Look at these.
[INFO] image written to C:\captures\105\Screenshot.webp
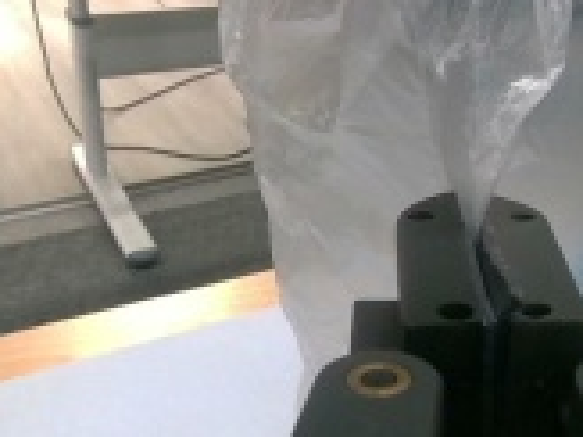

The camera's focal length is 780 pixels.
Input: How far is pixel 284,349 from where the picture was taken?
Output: It's 0.50 m away.
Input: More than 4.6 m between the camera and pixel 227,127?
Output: no
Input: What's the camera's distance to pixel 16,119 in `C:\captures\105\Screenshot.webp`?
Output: Depth: 2.20 m.
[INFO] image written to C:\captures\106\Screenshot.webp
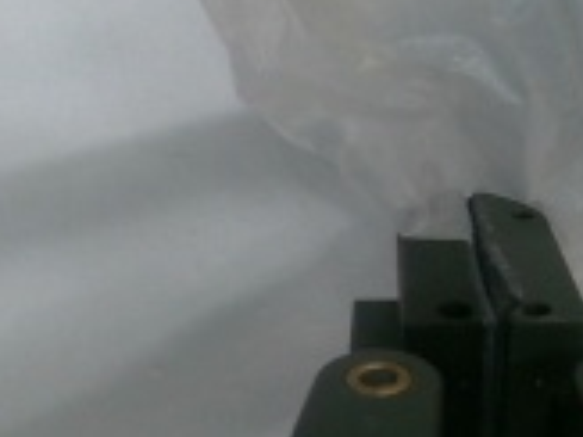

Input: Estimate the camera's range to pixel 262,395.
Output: 0.13 m.
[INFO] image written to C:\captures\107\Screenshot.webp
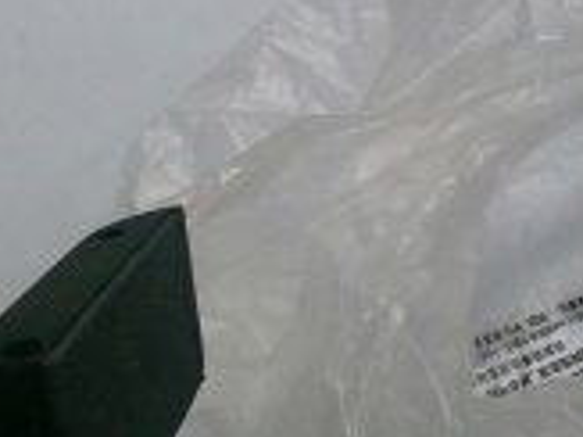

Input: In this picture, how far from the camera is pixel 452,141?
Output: Maybe 0.23 m.
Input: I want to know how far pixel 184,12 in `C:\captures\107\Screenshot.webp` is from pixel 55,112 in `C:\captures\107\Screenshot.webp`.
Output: About 0.06 m.
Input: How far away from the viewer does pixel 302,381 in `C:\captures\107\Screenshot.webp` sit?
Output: 0.19 m or so.
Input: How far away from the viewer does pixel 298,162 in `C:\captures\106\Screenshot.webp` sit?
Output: I'd say 0.15 m.
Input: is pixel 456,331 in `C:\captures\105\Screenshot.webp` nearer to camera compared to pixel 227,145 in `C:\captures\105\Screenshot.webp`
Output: yes
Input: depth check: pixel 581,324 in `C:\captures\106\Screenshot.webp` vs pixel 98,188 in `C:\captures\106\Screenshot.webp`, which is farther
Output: It would be pixel 98,188 in `C:\captures\106\Screenshot.webp`.
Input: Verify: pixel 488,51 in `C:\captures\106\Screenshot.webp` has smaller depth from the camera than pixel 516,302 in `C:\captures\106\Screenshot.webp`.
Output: no
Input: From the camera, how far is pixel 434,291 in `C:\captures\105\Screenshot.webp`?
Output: It's 0.09 m away.
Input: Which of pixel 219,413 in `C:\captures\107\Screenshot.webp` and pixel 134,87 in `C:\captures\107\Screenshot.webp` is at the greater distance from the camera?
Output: That would be pixel 134,87 in `C:\captures\107\Screenshot.webp`.
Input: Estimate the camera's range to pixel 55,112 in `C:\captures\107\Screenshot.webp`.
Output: About 0.25 m.
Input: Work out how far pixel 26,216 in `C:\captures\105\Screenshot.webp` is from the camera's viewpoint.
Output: Somewhere near 1.82 m.
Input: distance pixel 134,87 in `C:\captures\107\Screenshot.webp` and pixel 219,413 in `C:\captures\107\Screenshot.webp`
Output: roughly 0.12 m
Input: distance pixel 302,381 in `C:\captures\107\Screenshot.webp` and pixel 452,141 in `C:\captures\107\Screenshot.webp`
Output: That's roughly 0.09 m.
